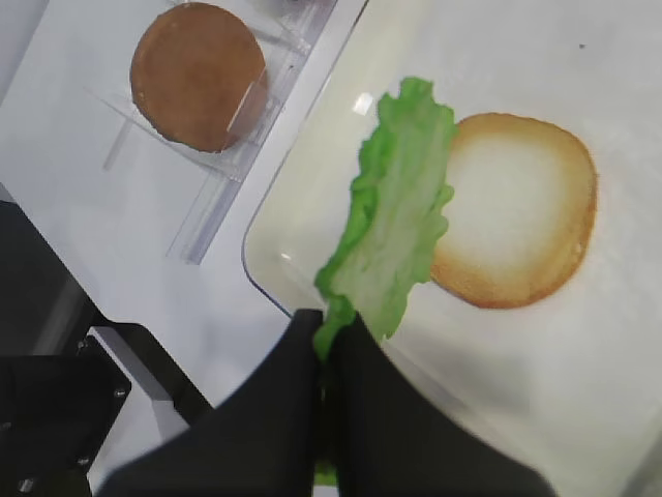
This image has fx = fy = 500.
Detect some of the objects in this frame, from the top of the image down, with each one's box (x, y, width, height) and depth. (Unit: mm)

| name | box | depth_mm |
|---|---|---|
| white tray | [244, 0, 418, 497] | 230 |
| clear plastic container | [92, 0, 244, 264] | 379 |
| brown round patty | [130, 3, 136, 149] | 330 |
| bread bun | [431, 114, 166, 195] | 239 |

